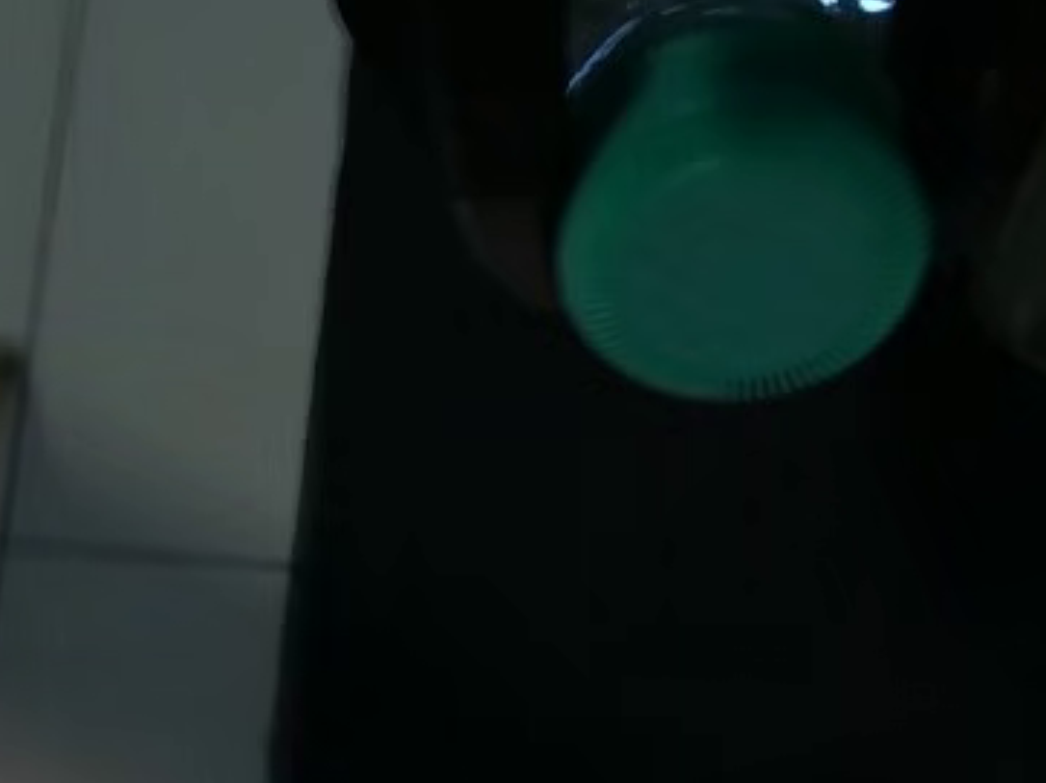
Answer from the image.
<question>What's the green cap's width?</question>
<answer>2.5 cm</answer>
